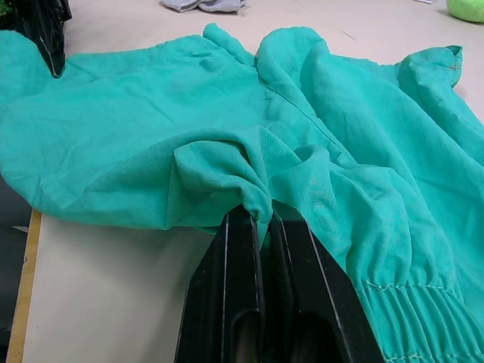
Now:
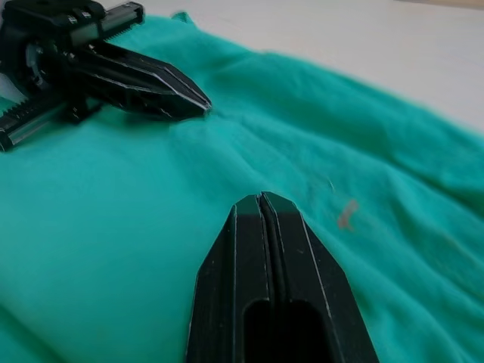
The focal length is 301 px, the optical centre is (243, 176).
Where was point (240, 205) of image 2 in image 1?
on the gripper
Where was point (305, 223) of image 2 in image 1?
on the gripper
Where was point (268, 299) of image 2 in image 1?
on the gripper
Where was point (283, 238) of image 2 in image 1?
on the gripper
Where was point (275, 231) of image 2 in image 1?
on the gripper
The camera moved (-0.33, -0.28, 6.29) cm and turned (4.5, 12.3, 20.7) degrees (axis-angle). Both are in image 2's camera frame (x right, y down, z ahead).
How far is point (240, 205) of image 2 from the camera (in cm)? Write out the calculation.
In image 1: it moves with the camera, so can't triangulate
Estimated depth ≈ 8.4 cm
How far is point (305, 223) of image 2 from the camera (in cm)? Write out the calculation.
In image 1: it moves with the camera, so can't triangulate
Estimated depth ≈ 7.6 cm
